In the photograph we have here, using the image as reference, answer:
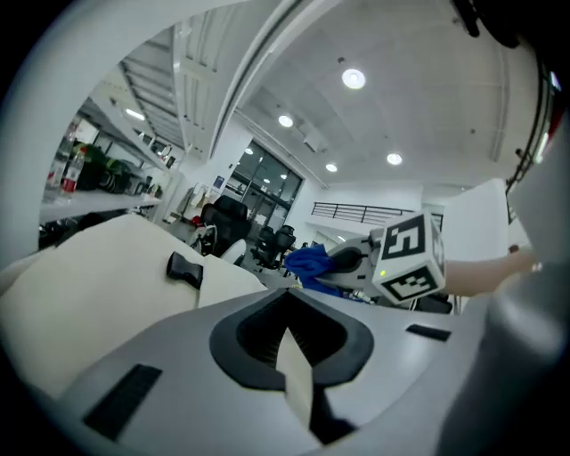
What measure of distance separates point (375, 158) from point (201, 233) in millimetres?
6654

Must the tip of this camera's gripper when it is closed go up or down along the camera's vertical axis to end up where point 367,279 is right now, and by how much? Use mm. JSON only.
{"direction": "down", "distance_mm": 28}

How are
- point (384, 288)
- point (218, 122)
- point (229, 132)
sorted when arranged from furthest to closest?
point (229, 132) > point (218, 122) > point (384, 288)

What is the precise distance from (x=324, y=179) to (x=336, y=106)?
426.0cm

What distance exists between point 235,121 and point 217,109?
4.020 meters

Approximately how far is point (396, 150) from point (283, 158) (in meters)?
4.909

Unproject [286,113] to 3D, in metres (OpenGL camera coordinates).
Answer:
(0.045, 4.547, -4.681)

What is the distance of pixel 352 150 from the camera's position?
201.27 inches

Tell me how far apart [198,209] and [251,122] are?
4.001m

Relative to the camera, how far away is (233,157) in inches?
192.60

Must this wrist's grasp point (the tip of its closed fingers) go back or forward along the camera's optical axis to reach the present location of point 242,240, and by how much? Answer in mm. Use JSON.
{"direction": "forward", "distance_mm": 862}

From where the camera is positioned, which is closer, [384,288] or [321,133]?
[384,288]

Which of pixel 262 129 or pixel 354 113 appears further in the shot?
pixel 262 129

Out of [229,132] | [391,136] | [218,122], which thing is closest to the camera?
[218,122]

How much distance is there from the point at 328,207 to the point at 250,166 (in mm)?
4294

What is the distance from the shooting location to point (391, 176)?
505.9 centimetres

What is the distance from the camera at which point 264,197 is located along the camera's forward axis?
6.174 m

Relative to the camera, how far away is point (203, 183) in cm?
443.5

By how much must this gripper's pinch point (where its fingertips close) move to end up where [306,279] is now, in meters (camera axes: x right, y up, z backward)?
(0.030, -0.048, -0.116)

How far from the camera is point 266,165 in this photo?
6030 millimetres

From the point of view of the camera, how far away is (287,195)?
6833mm

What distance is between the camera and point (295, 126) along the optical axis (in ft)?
16.021

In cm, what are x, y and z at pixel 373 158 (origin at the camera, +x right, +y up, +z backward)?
(384.3, 280.6, -488.5)

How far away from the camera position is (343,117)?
12.957 feet

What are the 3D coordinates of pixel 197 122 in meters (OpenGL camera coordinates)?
(-2.094, 2.386, -2.401)

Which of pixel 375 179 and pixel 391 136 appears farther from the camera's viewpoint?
pixel 375 179

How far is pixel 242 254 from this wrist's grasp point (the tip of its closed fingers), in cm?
94.2
